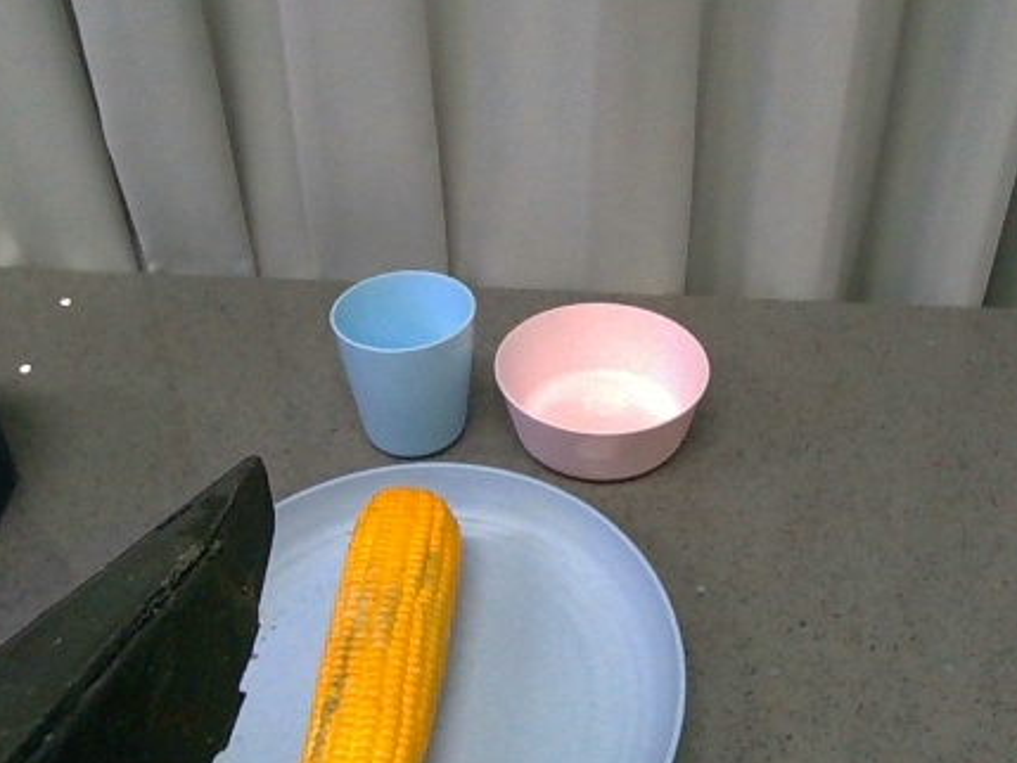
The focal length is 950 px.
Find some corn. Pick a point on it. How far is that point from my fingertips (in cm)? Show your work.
Where the fingertips would meet: at (637, 481), depth ≈ 10.0 cm
Corn: at (378, 648), depth ≈ 36.4 cm
Ahead = object depth - fingertip depth = 36.4 - 10.0 = 26.4 cm
Right of the fingertips ≈ -7.9 cm
Down from the fingertips ≈ 12.4 cm
Distance = √(ahead² + right² + down²) = √(26.4² + (-7.9)² + 12.4²) = 30.2 cm
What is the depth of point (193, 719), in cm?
8.3
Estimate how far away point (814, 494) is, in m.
0.507
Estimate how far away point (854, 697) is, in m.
0.402
